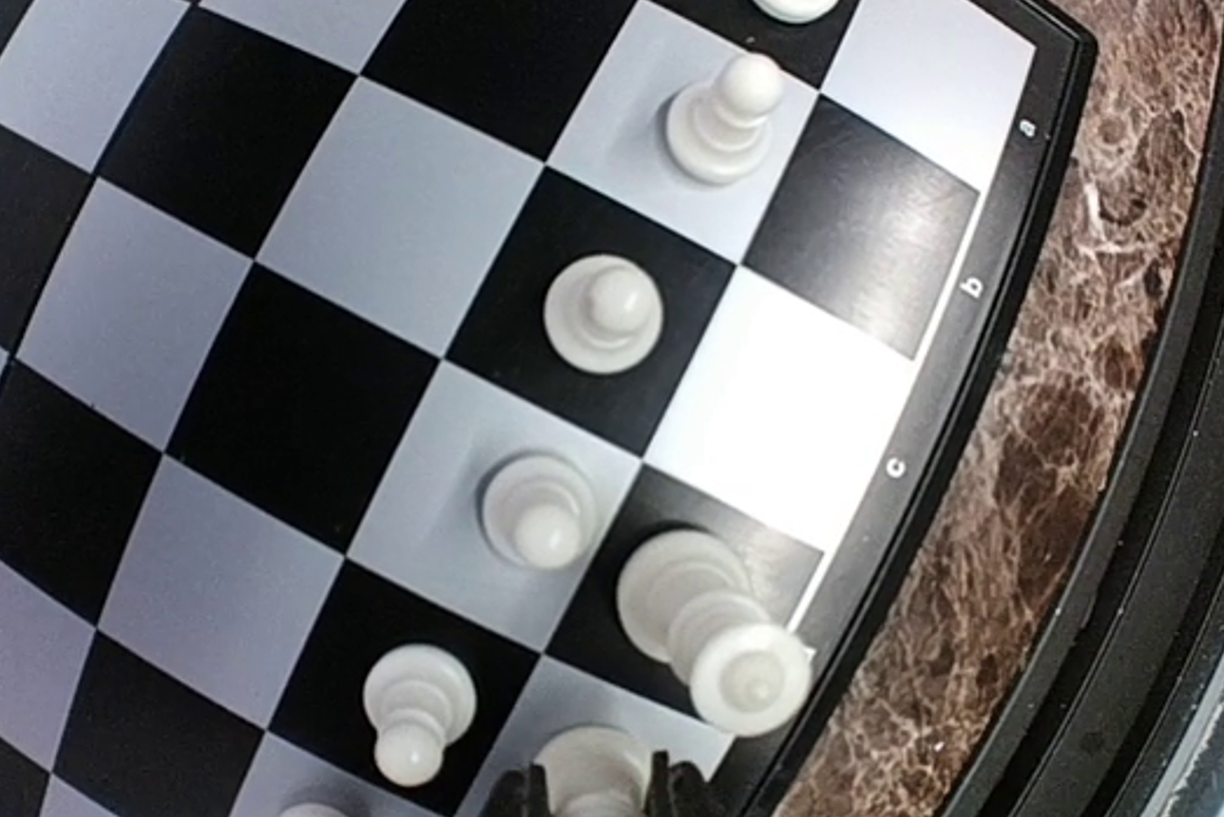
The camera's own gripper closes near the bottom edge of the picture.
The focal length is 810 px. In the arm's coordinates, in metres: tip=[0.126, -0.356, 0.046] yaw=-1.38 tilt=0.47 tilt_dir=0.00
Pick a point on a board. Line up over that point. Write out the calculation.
Board: at (251, 111)
Going straight down, the gripper lands at: (600, 799)
Gap right in the image ≈ -0.049 m
Gap up in the image ≈ 0.096 m
Image right, in the arm's axes = (cos(yaw), sin(yaw)) = (cos(-1.38), sin(-1.38)) = (0.190, -0.982)
Image up, in the arm's axes = (-sin(yaw), cos(yaw)) = (0.982, 0.190)
Move = gap right × image right + gap up × image up = -0.049 × (0.190, -0.982) + 0.096 × (0.982, 0.190) = (0.085, 0.066) m
Goal = tip + move = (0.126, -0.356) + (0.085, 0.066) = (0.211, -0.290) m
Distance to move = √(0.085² + 0.066²) = 0.108 m
Lined up before the move (within 0.02 m)? 0.108 ≥ 0.02, so no
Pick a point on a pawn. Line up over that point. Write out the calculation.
Pawn: at (417, 691)
Going straight down, the gripper lands at: (600, 799)
Gap right in the image ≈ -0.024 m
Gap up in the image ≈ 0.013 m
Image right, in the arm's axes = (cos(yaw), sin(yaw)) = (cos(-1.38), sin(-1.38)) = (0.190, -0.982)
Image up, in the arm's axes = (-sin(yaw), cos(yaw)) = (0.982, 0.190)
Move = gap right × image right + gap up × image up = -0.024 × (0.190, -0.982) + 0.013 × (0.982, 0.190) = (0.008, 0.026) m
Goal = tip + move = (0.126, -0.356) + (0.008, 0.026) = (0.134, -0.330) m
Distance to move = √(0.008² + 0.026²) = 0.027 m
Lined up before the move (within 0.02 m)? 0.027 ≥ 0.02, so no
